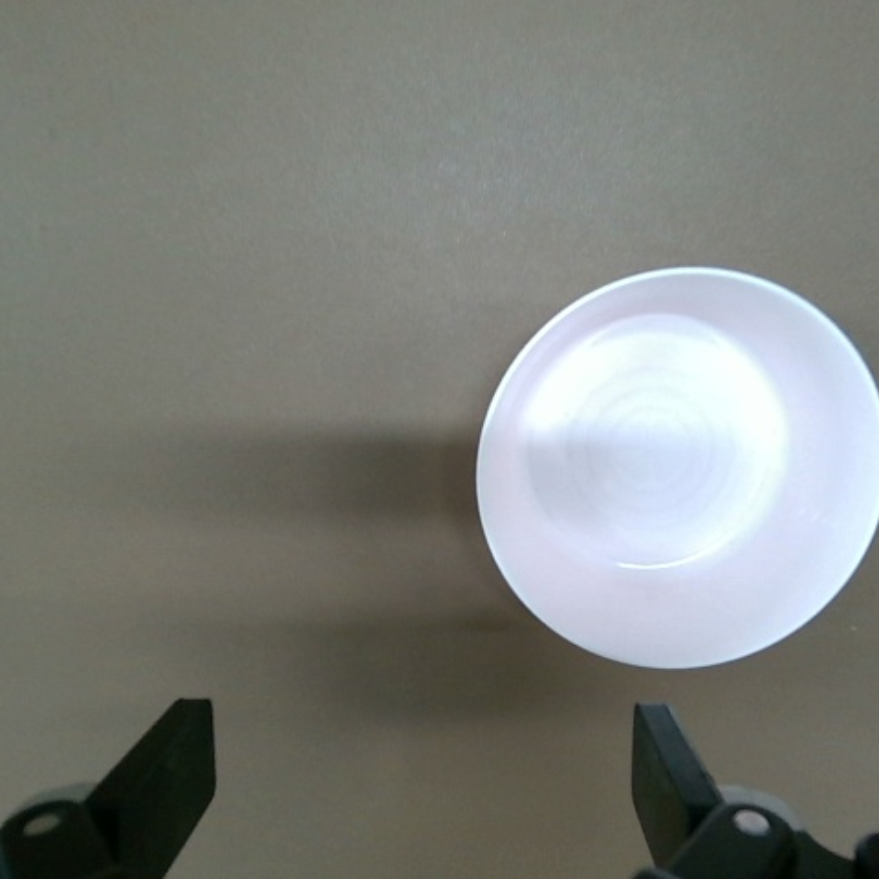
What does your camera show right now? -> I see a pale, round bowl on a plain brownish-grey surface, with the two dark fingers of my gripper at the bottom of the view.
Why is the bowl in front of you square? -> The bowl isn't square; it has a round rim.
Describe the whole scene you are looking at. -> An empty, whitish bowl with a faint pink tint sits on the right side of a plain brownish-grey surface, with bright light falling inside it. Soft shadows stretch to the left of the bowl, and the rest of the surface is clear. My two black gripper fingers are open at the bottom left and bottom right.
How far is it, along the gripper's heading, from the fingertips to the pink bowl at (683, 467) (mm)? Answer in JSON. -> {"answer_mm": 88}
